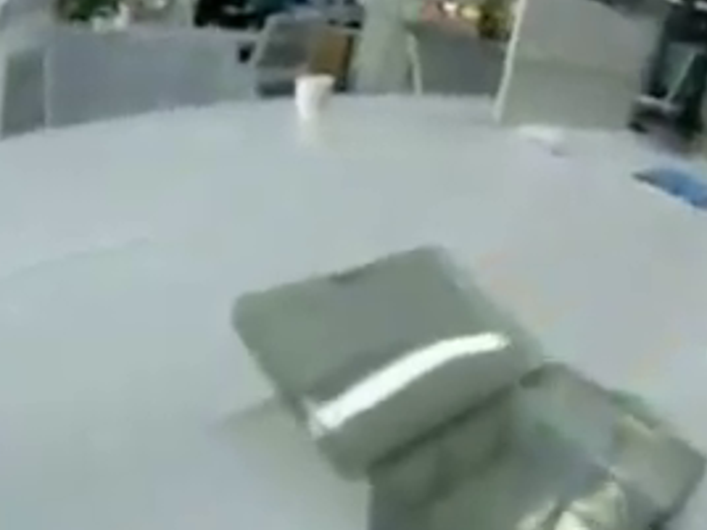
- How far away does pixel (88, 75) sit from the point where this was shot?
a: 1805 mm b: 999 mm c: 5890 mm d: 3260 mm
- b
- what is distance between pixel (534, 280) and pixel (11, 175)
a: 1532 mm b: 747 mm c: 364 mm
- b
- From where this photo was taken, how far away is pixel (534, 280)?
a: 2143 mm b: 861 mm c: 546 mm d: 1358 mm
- c
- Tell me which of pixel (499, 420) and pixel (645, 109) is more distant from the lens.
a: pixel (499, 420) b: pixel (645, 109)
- b
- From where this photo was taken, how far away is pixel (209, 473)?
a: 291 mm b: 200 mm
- a
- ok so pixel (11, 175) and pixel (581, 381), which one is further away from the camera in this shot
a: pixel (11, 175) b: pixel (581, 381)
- a
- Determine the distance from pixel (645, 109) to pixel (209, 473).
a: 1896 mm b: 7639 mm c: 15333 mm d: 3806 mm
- a
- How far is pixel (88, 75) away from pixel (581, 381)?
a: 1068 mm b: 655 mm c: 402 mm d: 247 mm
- a
